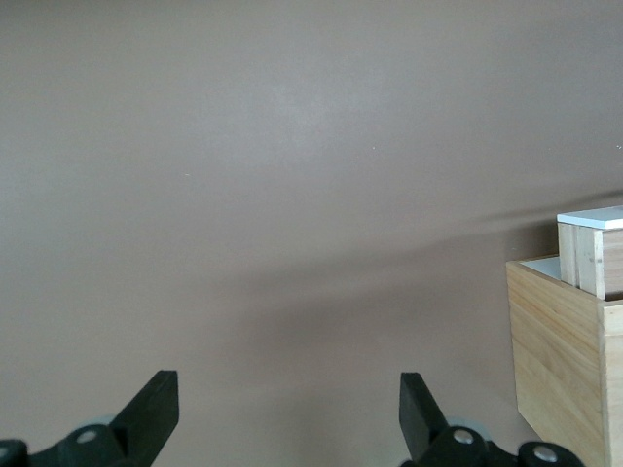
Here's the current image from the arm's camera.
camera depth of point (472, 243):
57.2 cm
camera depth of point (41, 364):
60.4 cm
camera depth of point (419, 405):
12.4 cm
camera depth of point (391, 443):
62.2 cm
